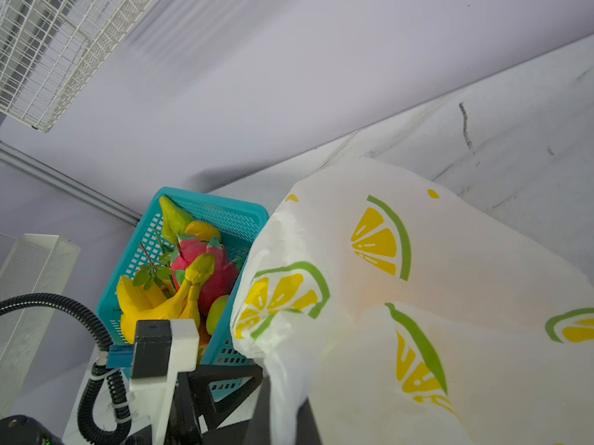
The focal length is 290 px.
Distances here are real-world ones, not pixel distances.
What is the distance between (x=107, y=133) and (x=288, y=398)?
25.62 inches

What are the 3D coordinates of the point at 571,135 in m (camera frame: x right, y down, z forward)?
(0.267, -0.080, 0.301)

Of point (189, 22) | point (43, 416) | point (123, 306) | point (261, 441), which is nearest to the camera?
point (261, 441)

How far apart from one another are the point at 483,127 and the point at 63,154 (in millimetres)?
809

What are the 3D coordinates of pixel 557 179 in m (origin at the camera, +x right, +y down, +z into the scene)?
(0.246, -0.038, 0.292)

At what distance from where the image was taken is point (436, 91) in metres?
0.420

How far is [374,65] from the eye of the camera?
15.62 inches

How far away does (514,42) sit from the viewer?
1.180 ft

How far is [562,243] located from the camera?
270 millimetres

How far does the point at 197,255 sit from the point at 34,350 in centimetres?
41.7

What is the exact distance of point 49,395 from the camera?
626 mm

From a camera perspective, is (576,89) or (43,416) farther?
(43,416)

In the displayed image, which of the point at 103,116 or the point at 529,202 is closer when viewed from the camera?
the point at 529,202

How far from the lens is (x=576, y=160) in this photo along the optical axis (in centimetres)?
29.0

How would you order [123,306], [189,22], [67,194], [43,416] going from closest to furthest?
1. [189,22]
2. [123,306]
3. [43,416]
4. [67,194]

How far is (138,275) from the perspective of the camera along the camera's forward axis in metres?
0.451

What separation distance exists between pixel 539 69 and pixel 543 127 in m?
0.075

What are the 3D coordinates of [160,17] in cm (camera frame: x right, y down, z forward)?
(-17.8, -24.9, 36.4)

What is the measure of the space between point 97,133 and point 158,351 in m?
0.540

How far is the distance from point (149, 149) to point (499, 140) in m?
0.599

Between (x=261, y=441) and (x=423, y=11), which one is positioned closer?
(x=261, y=441)

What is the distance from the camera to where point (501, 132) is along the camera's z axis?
0.339 metres

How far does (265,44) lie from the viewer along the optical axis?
0.384m
